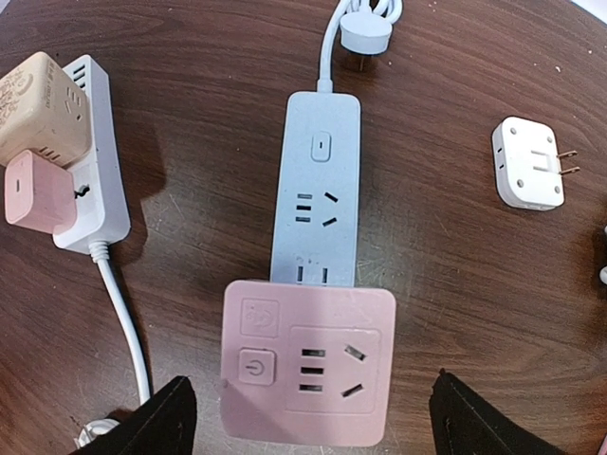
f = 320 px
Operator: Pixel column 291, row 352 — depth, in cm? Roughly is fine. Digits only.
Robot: 10
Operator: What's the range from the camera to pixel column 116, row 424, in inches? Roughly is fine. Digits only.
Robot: 7
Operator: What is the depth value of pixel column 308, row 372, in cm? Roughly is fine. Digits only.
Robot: 10
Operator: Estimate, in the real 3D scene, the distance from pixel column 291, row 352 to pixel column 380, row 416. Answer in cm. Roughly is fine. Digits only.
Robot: 4
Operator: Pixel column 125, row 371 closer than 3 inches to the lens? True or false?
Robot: false
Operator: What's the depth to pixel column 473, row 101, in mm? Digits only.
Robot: 213
